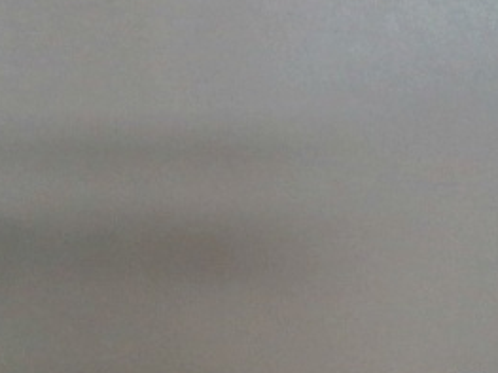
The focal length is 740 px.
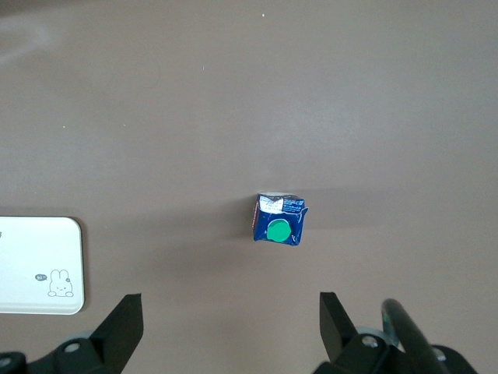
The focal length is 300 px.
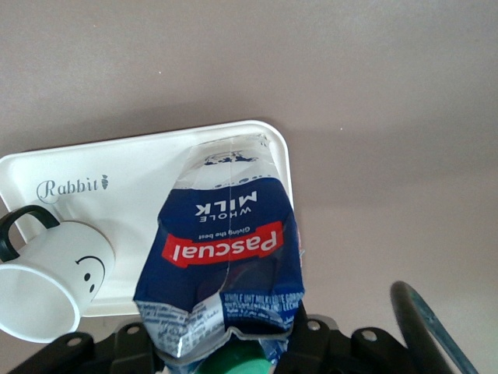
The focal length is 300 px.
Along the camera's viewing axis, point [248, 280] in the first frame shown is sixty-three centimetres out.
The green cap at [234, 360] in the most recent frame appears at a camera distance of ten centimetres.
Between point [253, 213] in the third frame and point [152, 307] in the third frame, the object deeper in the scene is point [253, 213] in the third frame.
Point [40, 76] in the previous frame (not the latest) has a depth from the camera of sixty-four centimetres.
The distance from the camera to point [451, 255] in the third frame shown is thirty-four centimetres.
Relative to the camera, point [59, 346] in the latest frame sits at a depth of ten centimetres.
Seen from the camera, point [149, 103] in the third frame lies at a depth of twenty-eight centimetres.
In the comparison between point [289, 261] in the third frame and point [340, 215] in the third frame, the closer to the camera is point [289, 261] in the third frame.
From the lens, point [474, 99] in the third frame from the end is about fifty-nine centimetres away.
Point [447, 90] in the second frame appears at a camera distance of fifty-nine centimetres.
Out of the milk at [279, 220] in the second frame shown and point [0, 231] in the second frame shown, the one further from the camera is point [0, 231] in the second frame shown.
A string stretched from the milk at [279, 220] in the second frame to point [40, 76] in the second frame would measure sixty centimetres.
